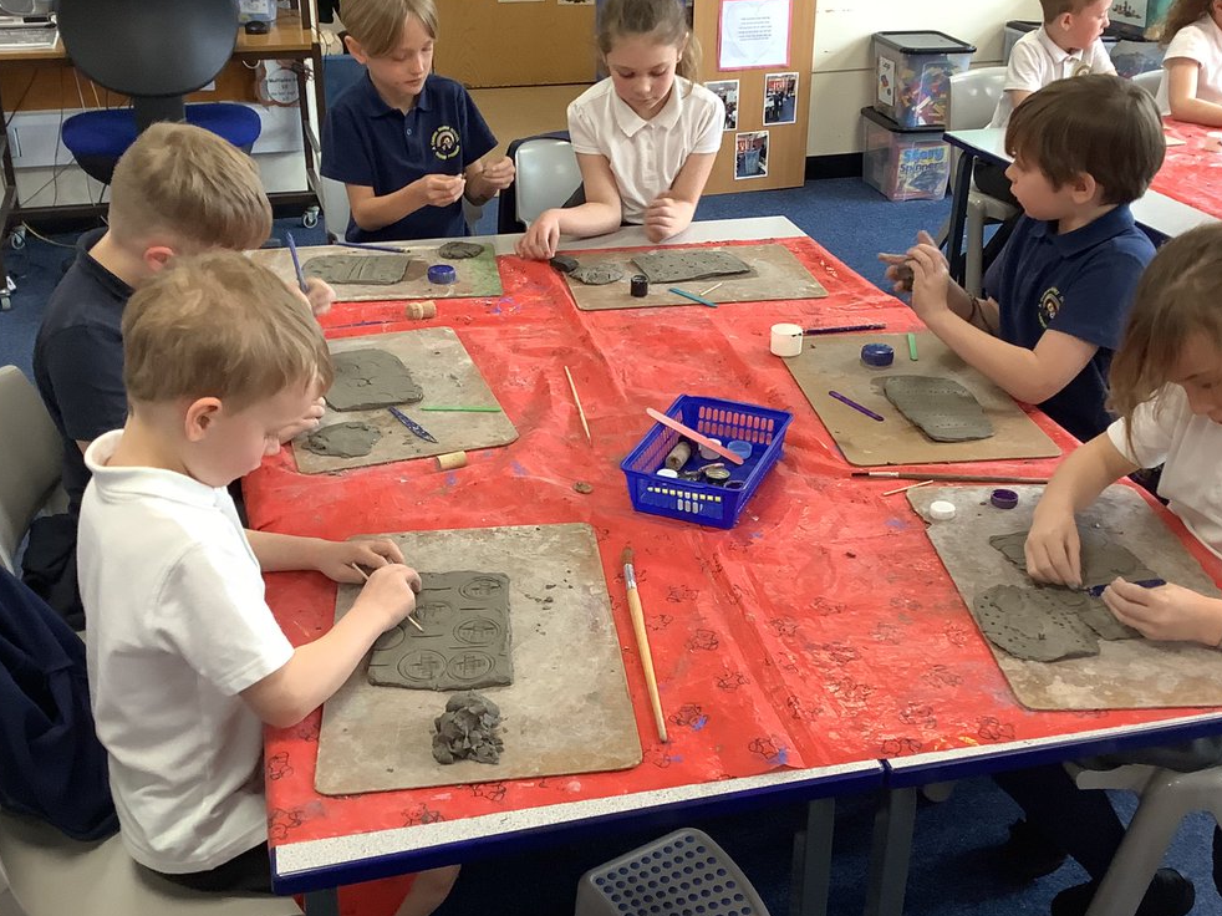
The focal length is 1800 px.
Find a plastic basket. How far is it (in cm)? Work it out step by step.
Location: (703, 492)
Edges: (630, 500), (789, 416)
Apparent size = √((789 - 630)² + (500 - 416)²) = 180 px
Physical size ≈ 21.8 cm
Distance = focal length · physical size / apparent size = 1800 · 21.8 / 180 = 218.0 cm
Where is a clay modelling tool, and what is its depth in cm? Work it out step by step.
Location: (643, 641)
Edges: (625, 545), (662, 742)
Apparent size = √((662 - 625)² + (742 - 545)²) = 200 px
Physical size ≈ 21.3 cm
Distance = focal length · physical size / apparent size = 1800 · 21.3 / 200 = 191.7 cm
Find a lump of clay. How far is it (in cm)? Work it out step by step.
Location: (1032, 625)
Edges: (973, 602), (1100, 650)
Apparent size = √((1100 - 973)² + (650 - 602)²) = 136 px
Physical size ≈ 14.5 cm
Distance = focal length · physical size / apparent size = 1800 · 14.5 / 136 = 191.9 cm
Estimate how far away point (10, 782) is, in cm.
188.6
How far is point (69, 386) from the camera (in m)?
2.258
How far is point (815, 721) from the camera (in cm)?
180.9
